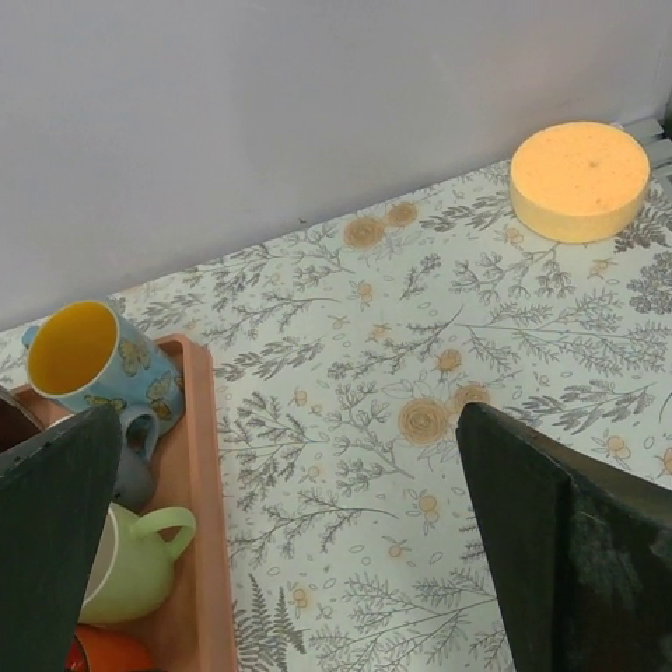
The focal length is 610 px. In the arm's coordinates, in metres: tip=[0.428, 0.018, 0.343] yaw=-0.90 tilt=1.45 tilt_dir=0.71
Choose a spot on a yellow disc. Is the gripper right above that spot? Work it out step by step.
Yellow disc: at (580, 179)
Spot straight below the gripper: (454, 614)
Error right in the image ≈ 0.152 m
Error up in the image ≈ 0.309 m
Image right, in the arm's axes = (cos(yaw), sin(yaw)) = (cos(-0.90), sin(-0.90)) = (0.622, -0.783)
Image up, in the arm's axes = (-sin(yaw), cos(yaw)) = (0.783, 0.622)
Move = error right × image right + error up × image up = 0.152 × (0.622, -0.783) + 0.309 × (0.783, 0.622) = (0.336, 0.073) m
Target = tip + move = (0.428, 0.018) + (0.336, 0.073) = (0.764, 0.091) m
Distance to move = √(0.336² + 0.073²) = 0.344 m
Lined up (within 0.02 m)? 0.344 ≥ 0.02, so no
